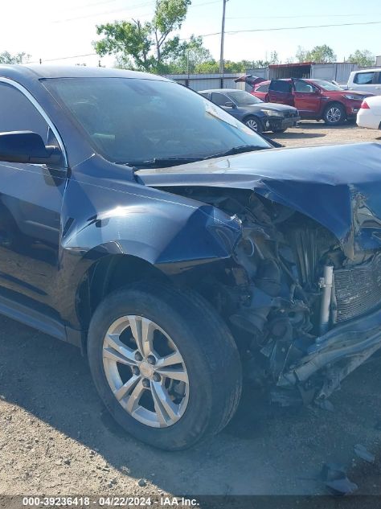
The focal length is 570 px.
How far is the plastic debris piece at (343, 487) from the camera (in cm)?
263.5
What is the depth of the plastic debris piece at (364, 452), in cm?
288.1
